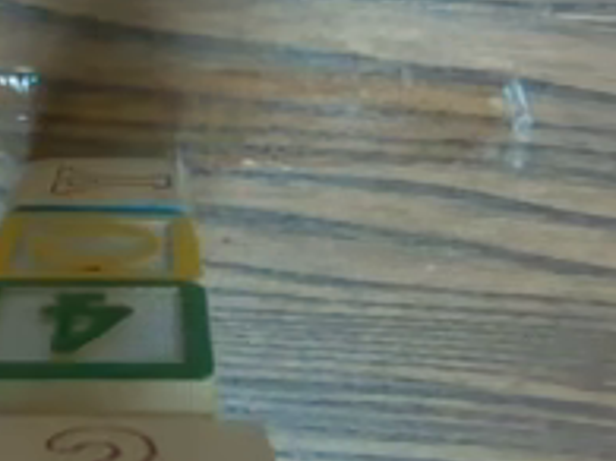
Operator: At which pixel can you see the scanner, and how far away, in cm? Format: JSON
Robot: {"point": null, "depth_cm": null}
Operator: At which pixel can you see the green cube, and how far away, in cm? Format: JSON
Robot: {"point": [74, 326], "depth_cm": 11}
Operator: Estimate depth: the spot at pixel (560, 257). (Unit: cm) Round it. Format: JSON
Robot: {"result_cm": 20}
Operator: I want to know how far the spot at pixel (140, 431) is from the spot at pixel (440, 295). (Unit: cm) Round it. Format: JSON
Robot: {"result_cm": 12}
